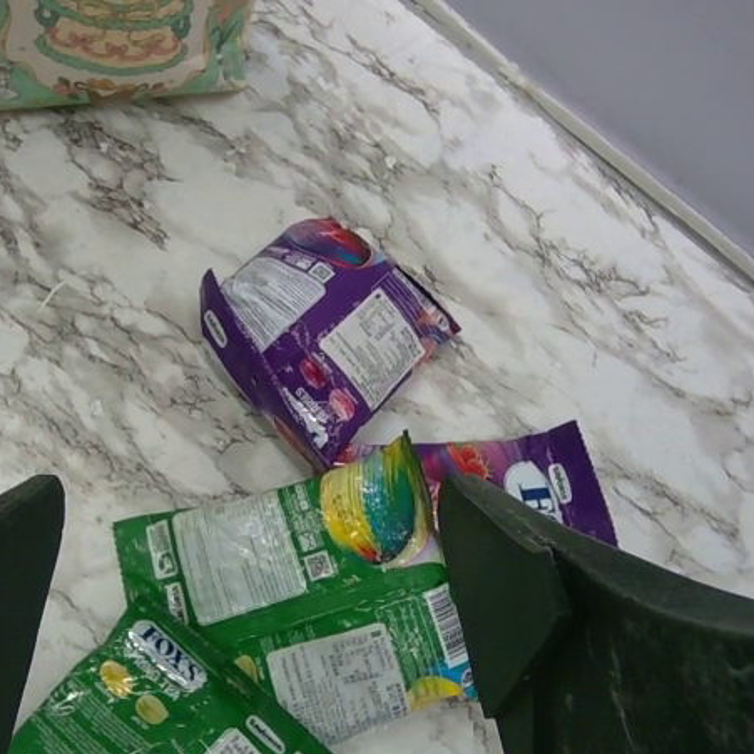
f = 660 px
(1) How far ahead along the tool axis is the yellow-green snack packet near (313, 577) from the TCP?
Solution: 5.6 cm
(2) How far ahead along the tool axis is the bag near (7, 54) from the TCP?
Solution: 32.7 cm
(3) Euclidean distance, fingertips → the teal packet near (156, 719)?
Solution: 19.5 cm
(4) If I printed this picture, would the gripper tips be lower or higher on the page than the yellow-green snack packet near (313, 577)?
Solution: higher
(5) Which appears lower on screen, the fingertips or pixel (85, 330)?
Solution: the fingertips
